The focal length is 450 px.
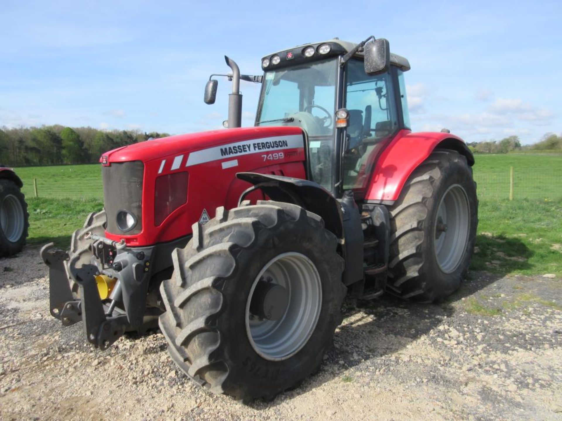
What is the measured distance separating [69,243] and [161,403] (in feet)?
18.9

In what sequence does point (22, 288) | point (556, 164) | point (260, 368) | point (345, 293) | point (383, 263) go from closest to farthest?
point (260, 368)
point (345, 293)
point (383, 263)
point (22, 288)
point (556, 164)

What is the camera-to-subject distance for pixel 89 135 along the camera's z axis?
4841 centimetres

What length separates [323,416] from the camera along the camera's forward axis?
2.58 m

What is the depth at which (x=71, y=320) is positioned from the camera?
9.89 ft

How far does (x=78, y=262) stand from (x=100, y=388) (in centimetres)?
112

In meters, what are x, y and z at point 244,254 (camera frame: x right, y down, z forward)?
(-0.21, 0.25, 2.54)

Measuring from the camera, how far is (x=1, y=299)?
4.95 meters

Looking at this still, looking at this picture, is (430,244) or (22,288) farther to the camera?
(22,288)

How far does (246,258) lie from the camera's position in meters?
2.54

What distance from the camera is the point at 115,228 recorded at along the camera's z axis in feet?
10.4

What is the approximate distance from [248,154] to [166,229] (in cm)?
92

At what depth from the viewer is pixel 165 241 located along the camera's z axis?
121 inches

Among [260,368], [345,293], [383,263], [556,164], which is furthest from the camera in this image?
[556,164]

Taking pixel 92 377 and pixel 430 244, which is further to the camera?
pixel 430 244

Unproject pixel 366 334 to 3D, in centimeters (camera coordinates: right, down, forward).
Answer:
(71, 103, 368)

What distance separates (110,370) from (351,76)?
10.6 feet

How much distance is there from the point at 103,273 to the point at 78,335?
1069 millimetres

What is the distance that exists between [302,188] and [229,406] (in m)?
1.55

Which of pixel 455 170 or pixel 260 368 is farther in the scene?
pixel 455 170

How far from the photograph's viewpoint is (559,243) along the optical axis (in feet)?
22.4

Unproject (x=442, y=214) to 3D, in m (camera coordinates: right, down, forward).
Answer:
(1.80, 0.04, 4.98)

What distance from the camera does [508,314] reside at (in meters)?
4.07
